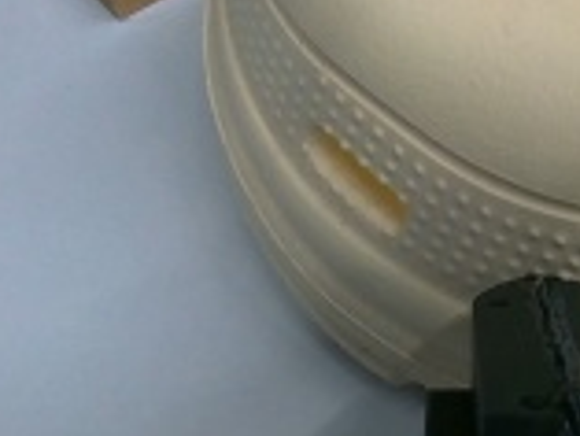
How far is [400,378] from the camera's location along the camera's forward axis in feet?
0.436

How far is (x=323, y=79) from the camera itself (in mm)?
124

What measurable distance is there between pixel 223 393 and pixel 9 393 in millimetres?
37

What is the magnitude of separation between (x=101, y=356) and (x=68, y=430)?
1.4 centimetres

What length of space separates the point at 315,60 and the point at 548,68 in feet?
0.116

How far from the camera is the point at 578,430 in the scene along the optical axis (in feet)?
0.235

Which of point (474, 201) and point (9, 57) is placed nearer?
point (474, 201)

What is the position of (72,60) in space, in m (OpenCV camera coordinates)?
(-0.045, -0.033, 0.189)

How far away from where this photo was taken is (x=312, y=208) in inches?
5.19

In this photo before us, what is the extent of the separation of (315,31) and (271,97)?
1.5cm

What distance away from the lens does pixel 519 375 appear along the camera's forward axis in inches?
3.07

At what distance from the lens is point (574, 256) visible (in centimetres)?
9.0

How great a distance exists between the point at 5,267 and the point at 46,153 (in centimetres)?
2.6

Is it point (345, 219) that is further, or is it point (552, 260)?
point (345, 219)

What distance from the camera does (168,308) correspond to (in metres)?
0.154

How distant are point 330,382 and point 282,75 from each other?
5.3cm

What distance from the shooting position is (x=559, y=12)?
10.8 cm

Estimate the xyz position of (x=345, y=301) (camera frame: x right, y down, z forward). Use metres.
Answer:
(0.008, 0.012, 0.118)

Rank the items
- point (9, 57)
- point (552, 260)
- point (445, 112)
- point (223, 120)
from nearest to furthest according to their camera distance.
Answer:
point (552, 260), point (445, 112), point (223, 120), point (9, 57)

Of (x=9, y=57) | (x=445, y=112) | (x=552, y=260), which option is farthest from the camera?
(x=9, y=57)

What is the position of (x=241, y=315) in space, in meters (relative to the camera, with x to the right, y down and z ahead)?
(-0.008, 0.018, 0.151)

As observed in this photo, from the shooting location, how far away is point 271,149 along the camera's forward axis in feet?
0.446

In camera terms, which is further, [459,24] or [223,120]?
[223,120]
